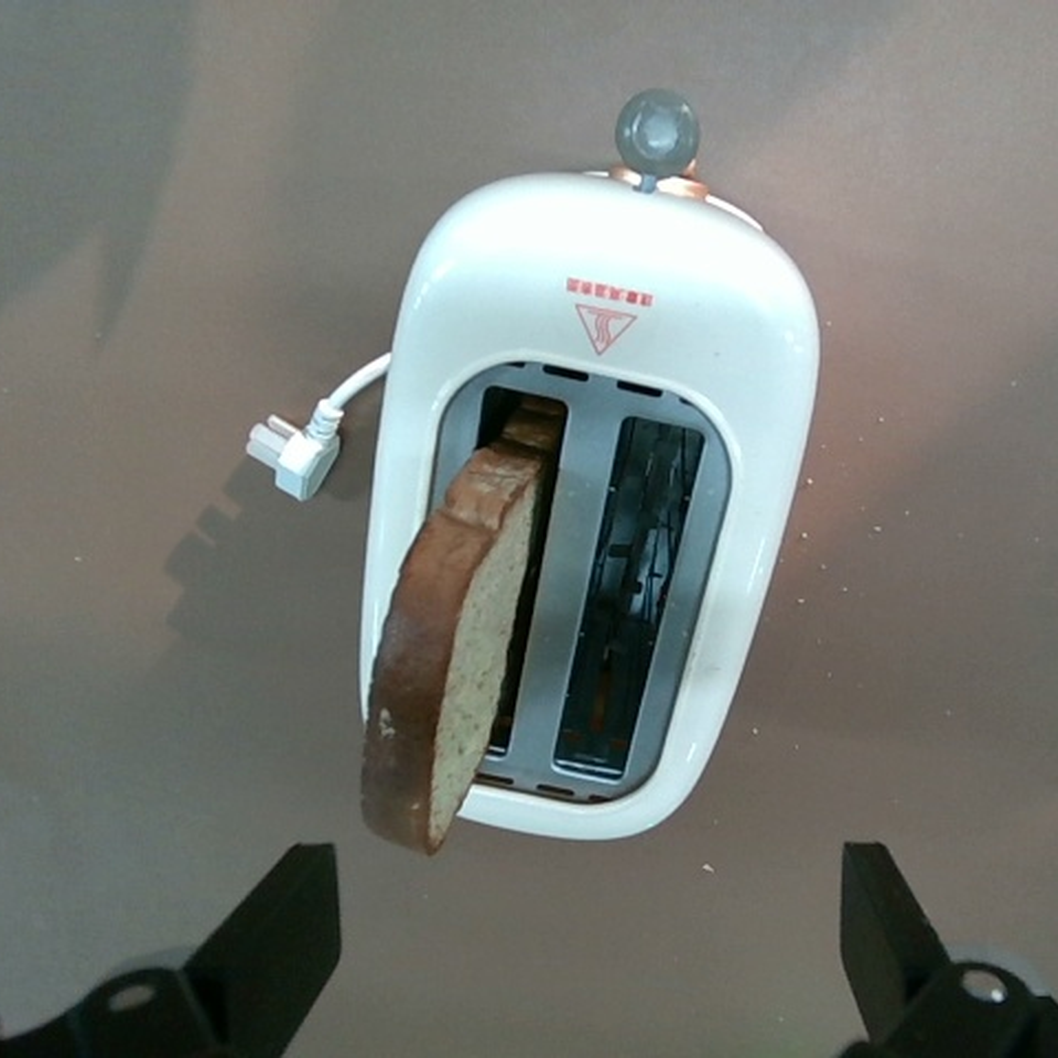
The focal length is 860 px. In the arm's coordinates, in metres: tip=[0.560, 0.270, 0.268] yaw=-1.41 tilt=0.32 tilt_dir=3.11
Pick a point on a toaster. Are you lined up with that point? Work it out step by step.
Toaster: at (596, 567)
Where the gripper would land: (636, 582)
Offset right in the picture ≈ -0.013 m
Offset up in the picture ≈ 0.007 m
Picture right, in the arm's axes = (cos(yaw), sin(yaw)) = (cos(-1.41), sin(-1.41)) = (0.160, -0.987)
Picture up, in the arm's axes = (-sin(yaw), cos(yaw)) = (0.987, 0.160)
Move = offset right × picture right + offset up × picture up = -0.013 × (0.160, -0.987) + 0.007 × (0.987, 0.160) = (0.005, 0.014) m
Goal = tip + move = (0.560, 0.270) + (0.005, 0.014) = (0.565, 0.284) m
Distance to move = √(0.005² + 0.014²) = 0.015 m
Lined up (within 0.02 m)? 0.015 < 0.02, so yes
